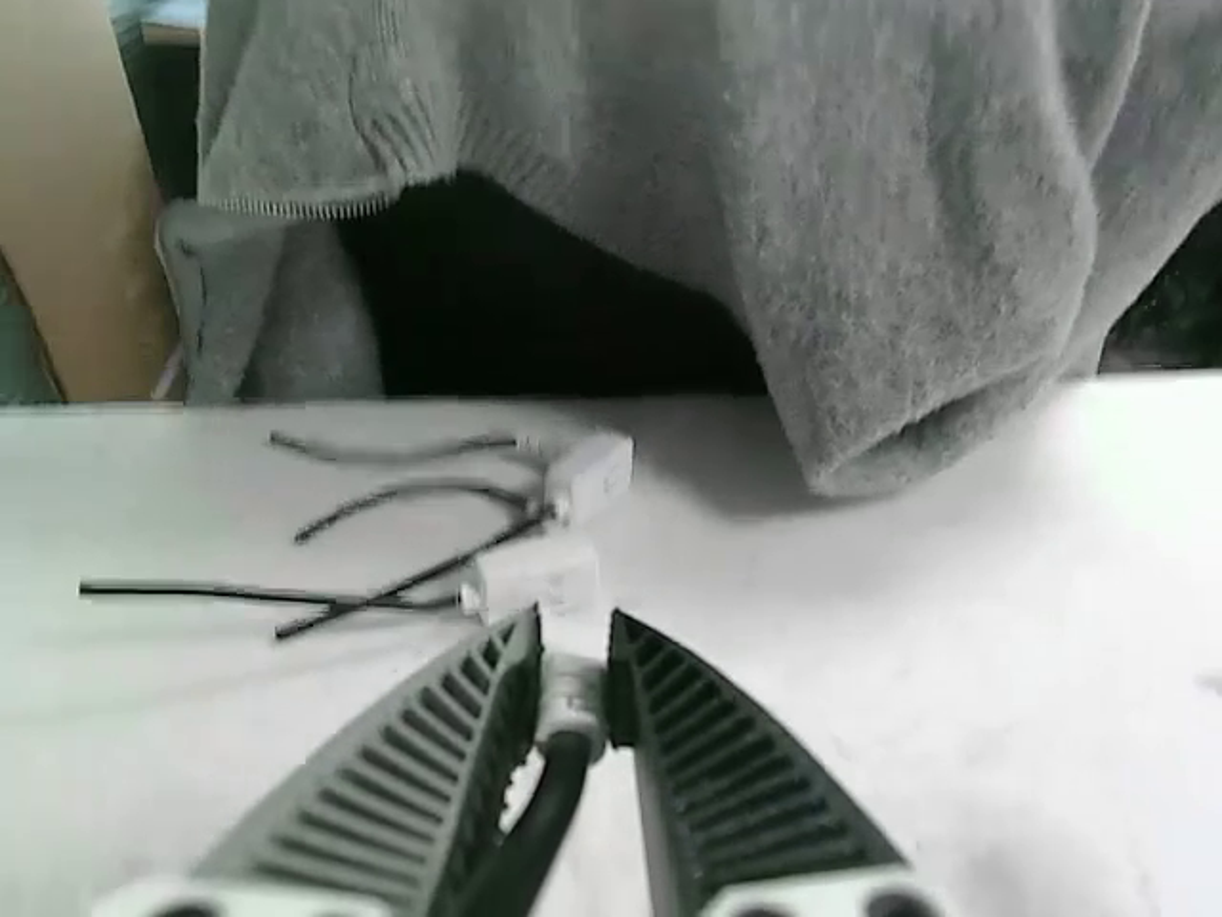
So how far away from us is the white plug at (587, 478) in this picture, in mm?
Around 394 mm.
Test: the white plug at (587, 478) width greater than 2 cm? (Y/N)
Y.
